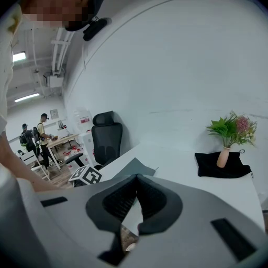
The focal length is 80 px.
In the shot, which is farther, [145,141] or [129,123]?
[129,123]

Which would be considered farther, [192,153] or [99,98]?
[99,98]

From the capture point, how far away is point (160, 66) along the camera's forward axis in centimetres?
44.5

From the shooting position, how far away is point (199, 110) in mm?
392

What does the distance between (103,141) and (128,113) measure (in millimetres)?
471

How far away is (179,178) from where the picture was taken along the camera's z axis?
0.328 meters

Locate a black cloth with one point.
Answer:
[211, 166]

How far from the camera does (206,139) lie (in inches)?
16.02

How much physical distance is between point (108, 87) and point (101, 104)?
27.4 centimetres

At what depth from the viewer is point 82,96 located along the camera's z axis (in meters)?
1.449

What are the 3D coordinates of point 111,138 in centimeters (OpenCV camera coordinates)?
(-25.6, 5.1, 89.3)

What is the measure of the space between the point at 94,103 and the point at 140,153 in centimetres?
109.1

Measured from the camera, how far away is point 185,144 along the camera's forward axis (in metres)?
0.510

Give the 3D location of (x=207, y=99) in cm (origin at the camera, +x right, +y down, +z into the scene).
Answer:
(43.1, -21.1, 34.3)

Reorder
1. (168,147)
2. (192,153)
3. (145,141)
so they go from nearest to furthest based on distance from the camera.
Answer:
(192,153), (168,147), (145,141)

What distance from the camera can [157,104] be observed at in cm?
56.4

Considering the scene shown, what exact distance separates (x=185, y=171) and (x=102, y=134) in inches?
36.21

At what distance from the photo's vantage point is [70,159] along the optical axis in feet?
2.362
